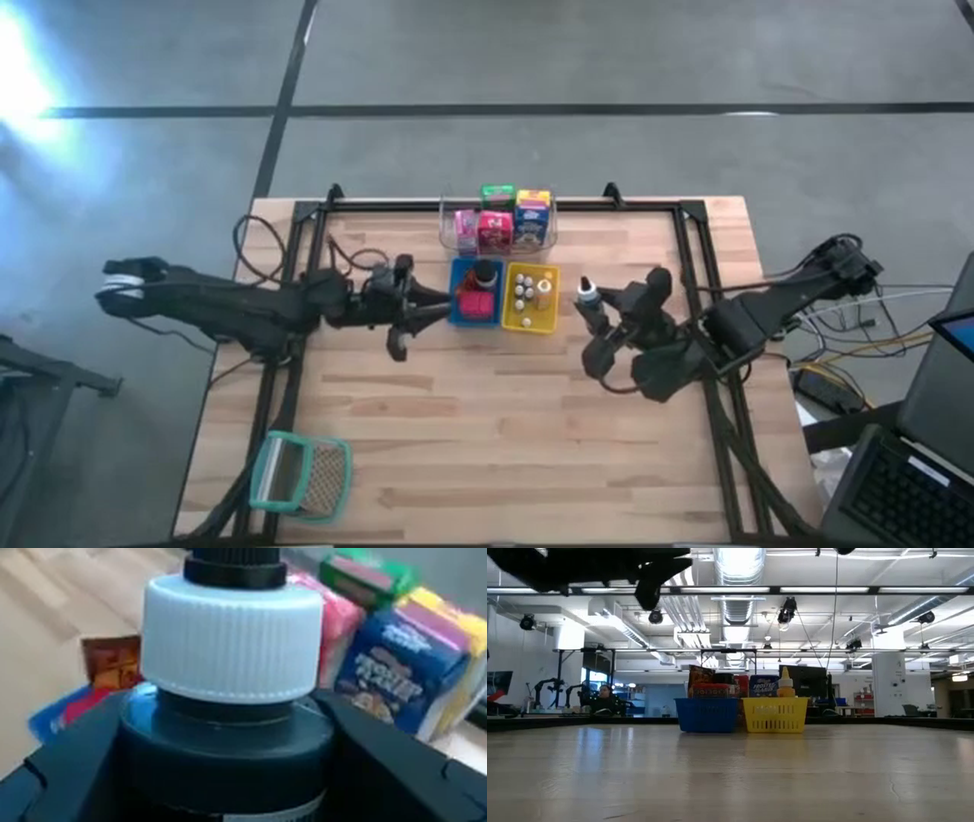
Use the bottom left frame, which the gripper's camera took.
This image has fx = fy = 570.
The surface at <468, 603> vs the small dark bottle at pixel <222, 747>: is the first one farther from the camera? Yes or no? yes
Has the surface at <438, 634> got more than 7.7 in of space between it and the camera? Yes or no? yes
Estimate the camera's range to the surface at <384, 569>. It's roughly 47.8 cm from the lens.
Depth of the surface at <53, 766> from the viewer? It's roughly 7.2 cm from the lens.
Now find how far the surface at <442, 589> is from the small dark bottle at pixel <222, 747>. 219.8 cm
